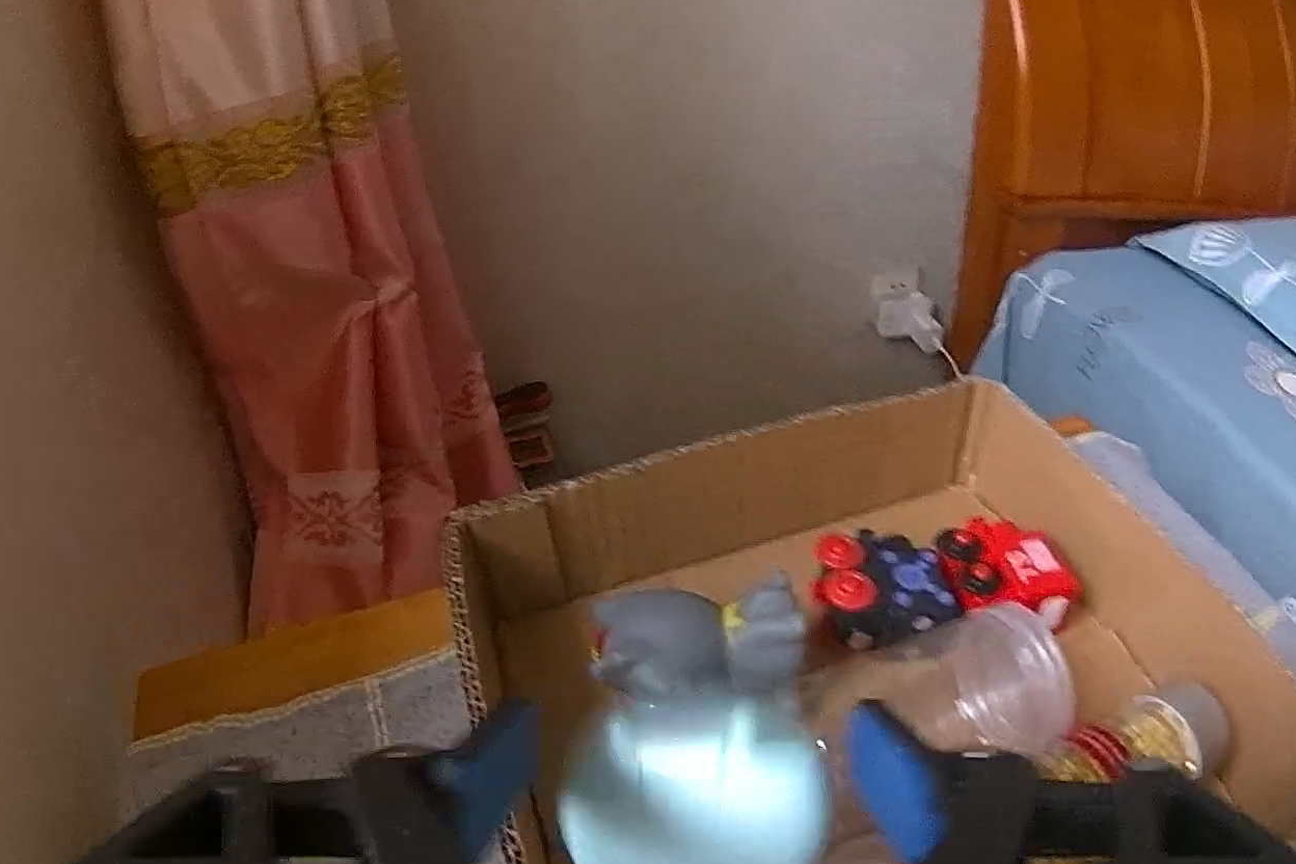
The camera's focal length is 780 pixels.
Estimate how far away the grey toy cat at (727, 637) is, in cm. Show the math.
Physical size: about 7.1 cm
Edges: (594, 655), (805, 627)
Size in pixels = sqrt((805 - 594)^2 + (655 - 627)^2) = 213 px
Depth = focal length * physical size / size in pixels = 780 * 7.1 / 213 = 26.0 cm
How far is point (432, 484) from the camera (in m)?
0.666
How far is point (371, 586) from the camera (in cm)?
60.3
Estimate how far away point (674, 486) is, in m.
0.314
